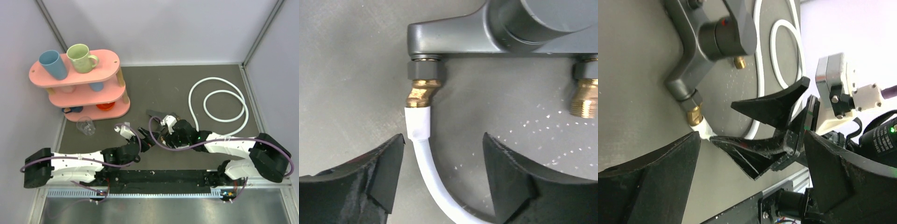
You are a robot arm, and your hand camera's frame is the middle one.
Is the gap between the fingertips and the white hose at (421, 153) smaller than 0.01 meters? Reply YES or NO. NO
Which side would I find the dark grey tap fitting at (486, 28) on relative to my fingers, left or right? The dark grey tap fitting at (486, 28)? right.
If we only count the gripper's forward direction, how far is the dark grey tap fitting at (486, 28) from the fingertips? It's 0.054 meters.
